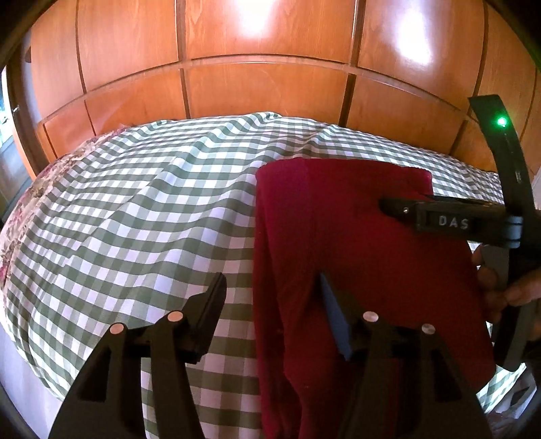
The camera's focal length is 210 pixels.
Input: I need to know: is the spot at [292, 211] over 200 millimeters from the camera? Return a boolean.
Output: false
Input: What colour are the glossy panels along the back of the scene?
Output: The glossy panels are orange-brown.
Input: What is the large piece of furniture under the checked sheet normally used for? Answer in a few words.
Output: Sleeping or resting on
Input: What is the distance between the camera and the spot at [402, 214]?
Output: 153 millimeters
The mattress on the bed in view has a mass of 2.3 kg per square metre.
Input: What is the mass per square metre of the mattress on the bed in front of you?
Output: The mattress has a mass of 2.3 kg per square metre.
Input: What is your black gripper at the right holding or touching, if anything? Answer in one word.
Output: Garment
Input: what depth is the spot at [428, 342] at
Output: 53 millimeters
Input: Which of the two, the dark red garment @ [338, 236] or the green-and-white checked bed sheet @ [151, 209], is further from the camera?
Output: the green-and-white checked bed sheet
